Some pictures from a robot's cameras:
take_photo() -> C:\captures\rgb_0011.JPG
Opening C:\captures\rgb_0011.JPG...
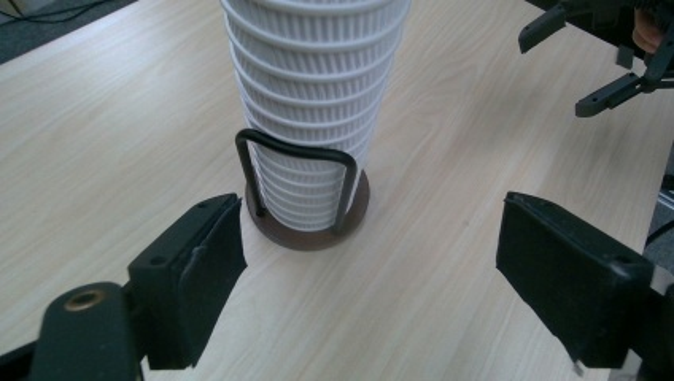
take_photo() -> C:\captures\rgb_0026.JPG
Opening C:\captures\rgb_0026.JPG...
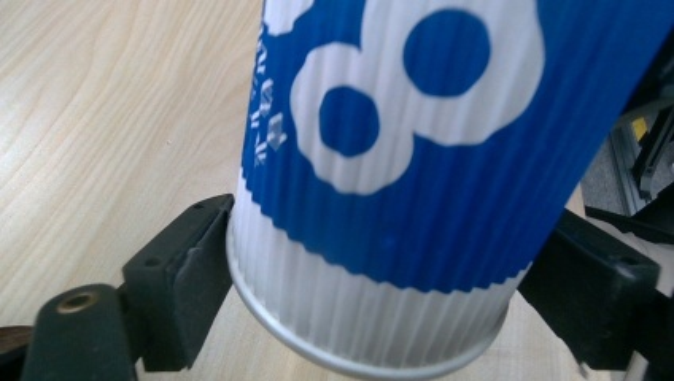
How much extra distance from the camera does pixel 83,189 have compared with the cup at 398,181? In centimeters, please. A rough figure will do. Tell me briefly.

Something like 15 centimeters.

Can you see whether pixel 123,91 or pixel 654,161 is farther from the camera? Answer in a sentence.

The farther one is pixel 654,161.

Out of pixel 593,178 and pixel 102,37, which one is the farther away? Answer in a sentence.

The more distant is pixel 593,178.

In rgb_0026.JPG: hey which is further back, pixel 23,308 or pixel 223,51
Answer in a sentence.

My answer is pixel 223,51.

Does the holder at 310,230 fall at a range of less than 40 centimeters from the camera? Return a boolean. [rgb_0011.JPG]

true

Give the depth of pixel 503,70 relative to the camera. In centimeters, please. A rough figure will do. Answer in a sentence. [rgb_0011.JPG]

I'd estimate 43 centimeters.

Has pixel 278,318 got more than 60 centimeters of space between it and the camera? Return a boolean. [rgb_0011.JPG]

false

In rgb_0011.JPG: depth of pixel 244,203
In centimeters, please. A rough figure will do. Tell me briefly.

About 30 centimeters.

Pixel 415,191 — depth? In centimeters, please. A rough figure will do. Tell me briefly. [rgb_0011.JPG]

Roughly 32 centimeters.

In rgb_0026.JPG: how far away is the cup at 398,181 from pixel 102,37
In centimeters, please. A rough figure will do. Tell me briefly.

~30 centimeters

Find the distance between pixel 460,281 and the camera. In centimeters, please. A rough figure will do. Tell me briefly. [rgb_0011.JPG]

Maybe 29 centimeters.

